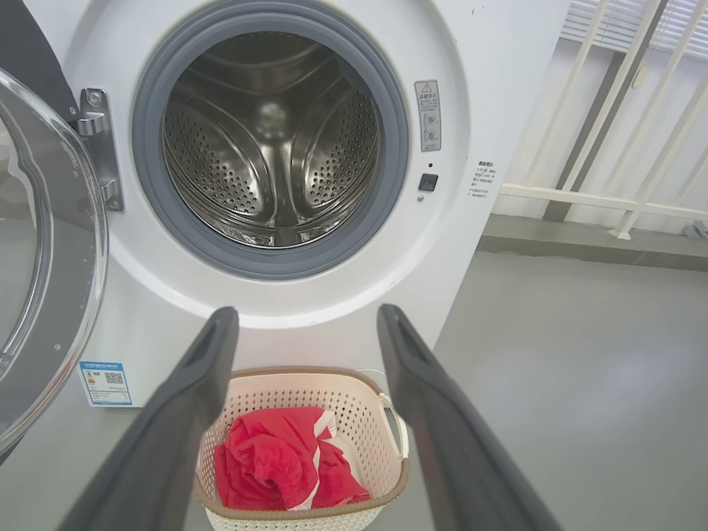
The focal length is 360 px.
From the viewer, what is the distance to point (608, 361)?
3.256ft

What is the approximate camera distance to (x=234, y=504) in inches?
17.25

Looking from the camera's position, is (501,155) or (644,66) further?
(644,66)

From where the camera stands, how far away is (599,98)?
1.439 m

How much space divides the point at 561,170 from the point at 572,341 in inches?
34.03

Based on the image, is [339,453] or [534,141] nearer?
[339,453]

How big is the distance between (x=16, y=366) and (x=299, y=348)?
14.16 inches

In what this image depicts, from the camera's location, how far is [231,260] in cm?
47.9

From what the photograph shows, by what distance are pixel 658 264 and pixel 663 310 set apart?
0.436 meters

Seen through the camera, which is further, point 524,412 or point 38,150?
point 524,412

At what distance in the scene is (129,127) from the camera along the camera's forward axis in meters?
0.357

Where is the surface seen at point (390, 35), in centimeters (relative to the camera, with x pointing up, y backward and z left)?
(23.9, -36.7, -3.8)

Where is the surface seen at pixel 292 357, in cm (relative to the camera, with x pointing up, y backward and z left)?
(-14.7, -56.4, 9.8)

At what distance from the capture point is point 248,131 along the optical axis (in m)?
0.707

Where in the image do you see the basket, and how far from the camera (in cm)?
(307, 384), 58.1 cm

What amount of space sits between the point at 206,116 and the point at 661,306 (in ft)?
4.950

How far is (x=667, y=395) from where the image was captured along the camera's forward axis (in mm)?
909

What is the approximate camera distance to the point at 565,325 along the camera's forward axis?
1.101 m
